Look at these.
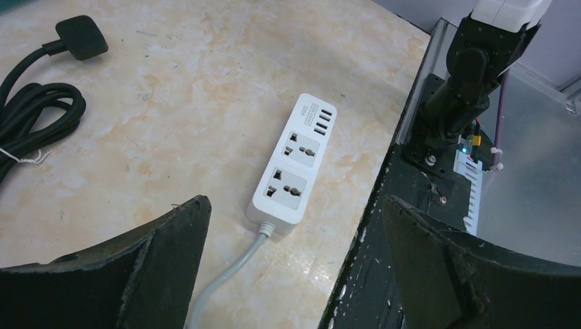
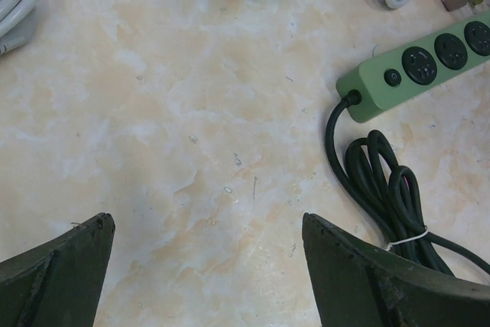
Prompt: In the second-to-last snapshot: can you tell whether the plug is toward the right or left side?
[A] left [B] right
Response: [A] left

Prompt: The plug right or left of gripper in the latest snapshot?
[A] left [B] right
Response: [A] left

